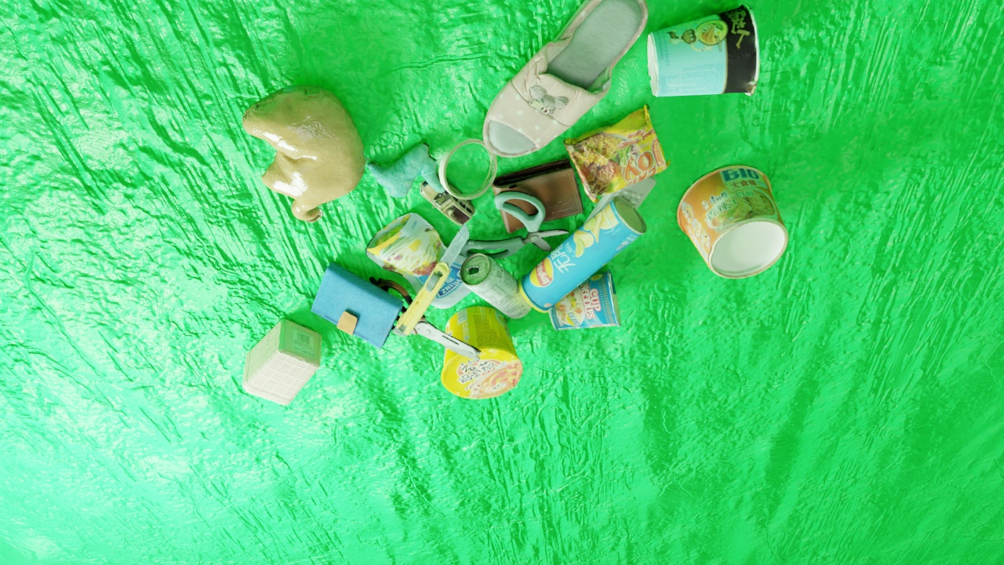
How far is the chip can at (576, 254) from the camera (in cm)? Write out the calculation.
Opposite edges: (527, 299), (636, 210)
True size across the view ~ 21.6 cm
Size in pixels = sqrt((636 - 527)**2 + (299 - 210)**2) = 141 px
Focal length ~ 720 px
Distance from the camera = focal length * true size / size in pixels = 720 * 21.6 / 141 = 110.3 cm
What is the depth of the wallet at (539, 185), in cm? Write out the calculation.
Opposite edges: (494, 194), (575, 171)
True size across the view ~ 12.3 cm
Size in pixels = sqrt((575 - 494)**2 + (194 - 171)**2) = 84 px
Distance from the camera = focal length * true size / size in pixels = 720 * 12.3 / 84 = 105.4 cm
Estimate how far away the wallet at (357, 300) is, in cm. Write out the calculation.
Opposite edges: (320, 284), (393, 325)
True size across the view ~ 13.3 cm
Size in pixels = sqrt((393 - 320)**2 + (325 - 284)**2) = 84 px
Distance from the camera = focal length * true size / size in pixels = 720 * 13.3 / 84 = 114.0 cm
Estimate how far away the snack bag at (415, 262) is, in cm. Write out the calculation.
Opposite edges: (383, 228), (467, 295)
True size across the view ~ 16.8 cm
Size in pixels = sqrt((467 - 383)**2 + (295 - 228)**2) = 107 px
Distance from the camera = focal length * true size / size in pixels = 720 * 16.8 / 107 = 113.0 cm
